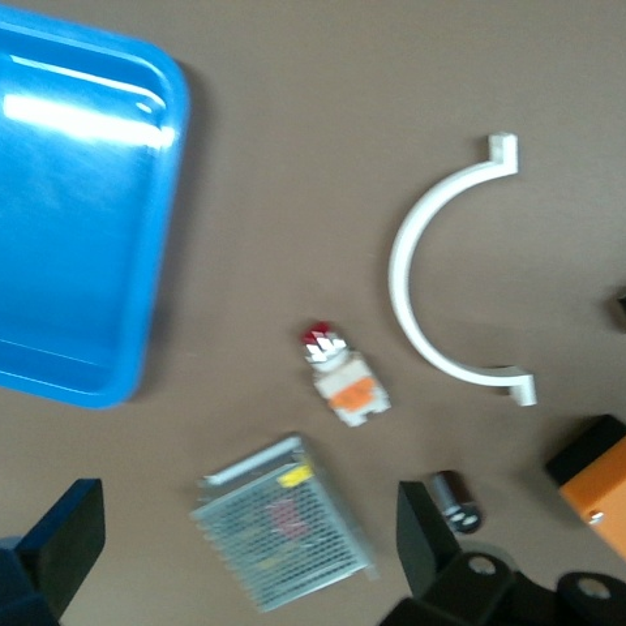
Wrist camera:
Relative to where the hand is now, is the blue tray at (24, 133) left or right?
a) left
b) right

a

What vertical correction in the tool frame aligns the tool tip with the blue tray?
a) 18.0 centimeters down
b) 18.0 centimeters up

b

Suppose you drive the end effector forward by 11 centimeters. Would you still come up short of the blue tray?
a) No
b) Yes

b

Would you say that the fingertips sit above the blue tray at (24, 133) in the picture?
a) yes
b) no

b

